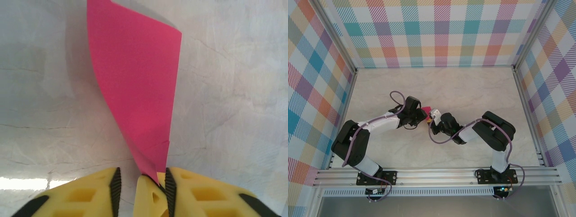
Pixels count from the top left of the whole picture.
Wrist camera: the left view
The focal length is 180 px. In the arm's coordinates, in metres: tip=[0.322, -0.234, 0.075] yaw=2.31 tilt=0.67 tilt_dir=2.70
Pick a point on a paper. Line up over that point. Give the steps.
Paper: at (135, 81)
Where the gripper would land: (99, 142)
Gap right in the picture ≈ 0.019 m
Gap up in the picture ≈ 0.046 m
Picture right, in the arm's axes = (cos(yaw), sin(yaw)) = (cos(2.31), sin(2.31)) = (-0.674, 0.739)
Picture up, in the arm's axes = (-sin(yaw), cos(yaw)) = (-0.739, -0.674)
Move = gap right * picture right + gap up * picture up = 0.019 * (-0.674, 0.739) + 0.046 * (-0.739, -0.674) = (-0.047, -0.017) m
New position = tip + move = (0.322, -0.234) + (-0.047, -0.017) = (0.275, -0.251) m
Length of the move = sqrt((-0.047)^2 + (-0.017)^2) = 0.050 m
Lined up before the move (within 0.02 m)? 0.050 >= 0.02, so no
